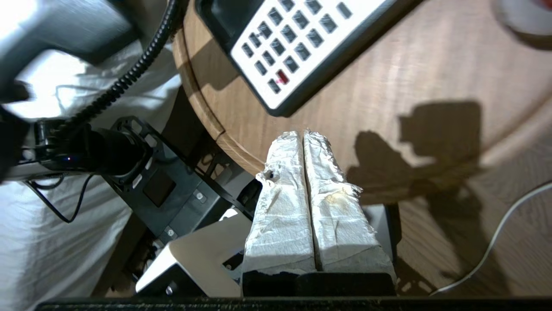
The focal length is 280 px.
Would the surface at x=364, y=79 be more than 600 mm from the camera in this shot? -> no
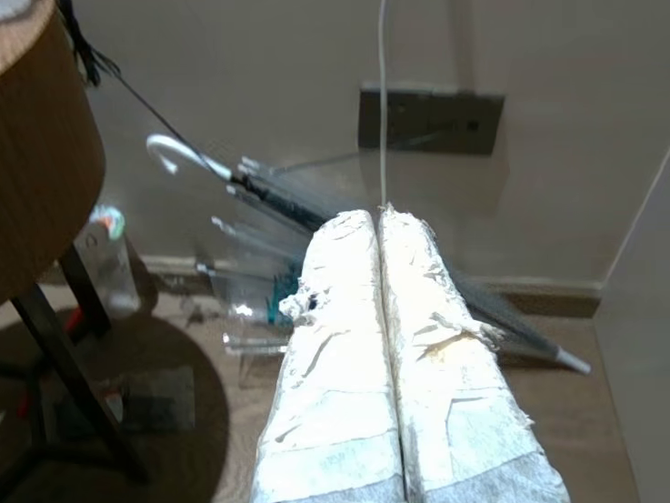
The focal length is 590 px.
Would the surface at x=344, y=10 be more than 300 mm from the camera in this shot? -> yes
